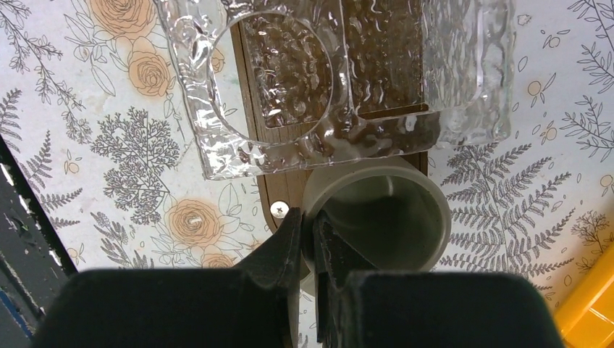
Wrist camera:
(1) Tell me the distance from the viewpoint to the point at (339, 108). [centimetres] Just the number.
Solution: 9
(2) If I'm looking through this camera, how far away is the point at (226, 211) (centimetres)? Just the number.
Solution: 23
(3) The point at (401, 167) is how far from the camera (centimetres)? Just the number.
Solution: 13
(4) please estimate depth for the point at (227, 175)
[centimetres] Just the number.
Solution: 10
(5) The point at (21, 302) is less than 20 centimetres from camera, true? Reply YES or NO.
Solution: NO
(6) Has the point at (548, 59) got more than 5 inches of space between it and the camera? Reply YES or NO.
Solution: YES
